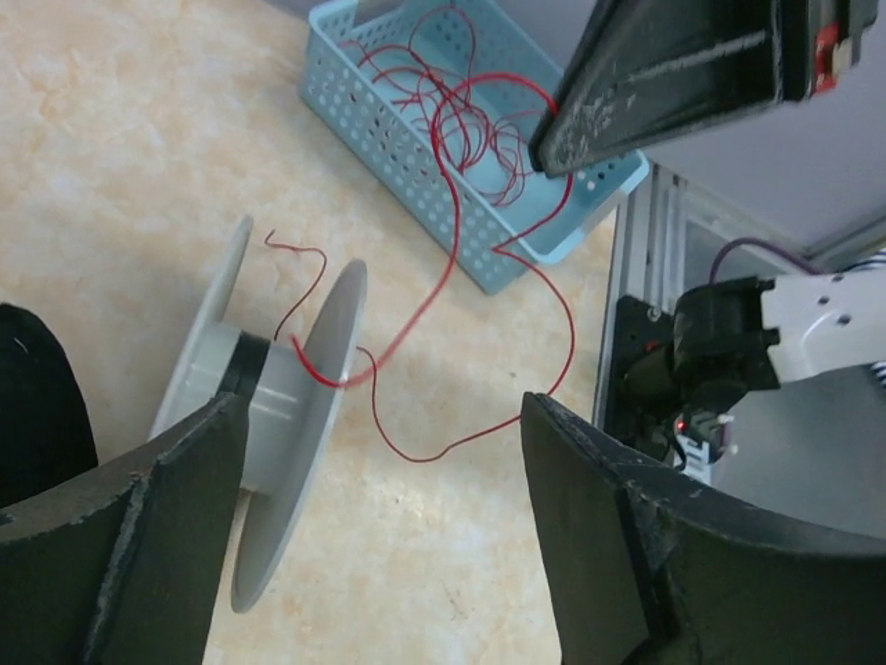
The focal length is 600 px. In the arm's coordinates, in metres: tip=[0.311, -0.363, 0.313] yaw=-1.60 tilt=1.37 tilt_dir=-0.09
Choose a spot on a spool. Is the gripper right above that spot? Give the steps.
Spool: pixel (233, 360)
Spot straight below the gripper: (301, 500)
Error right in the image ≈ -0.032 m
Error up in the image ≈ 0.074 m
Image right, in the arm's axes = (cos(yaw), sin(yaw)) = (cos(-1.60), sin(-1.60)) = (-0.029, -1.000)
Image up, in the arm's axes = (-sin(yaw), cos(yaw)) = (1.000, -0.029)
Move = error right · image right + error up · image up = -0.032 · (-0.029, -1.000) + 0.074 · (1.000, -0.029) = (0.075, 0.030) m
Target = tip + move = (0.311, -0.363) + (0.075, 0.030) = (0.386, -0.333) m
Distance to move = √(0.075² + 0.030²) = 0.081 m
Lined up (within 0.02 m)? 0.081 ≥ 0.02, so no
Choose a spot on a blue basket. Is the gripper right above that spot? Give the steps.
Blue basket: pixel (380, 130)
Spot straight below the gripper: (301, 500)
Error right in the image ≈ 0.068 m
Error up in the image ≈ 0.345 m
Image right, in the arm's axes = (cos(yaw), sin(yaw)) = (cos(-1.60), sin(-1.60)) = (-0.029, -1.000)
Image up, in the arm's axes = (-sin(yaw), cos(yaw)) = (1.000, -0.029)
Move = error right · image right + error up · image up = 0.068 · (-0.029, -1.000) + 0.345 · (1.000, -0.029) = (0.343, -0.078) m
Target = tip + move = (0.311, -0.363) + (0.343, -0.078) = (0.654, -0.441) m
Distance to move = √(0.343² + (-0.078)²) = 0.352 m
Lined up (within 0.02 m)? 0.352 ≥ 0.02, so no
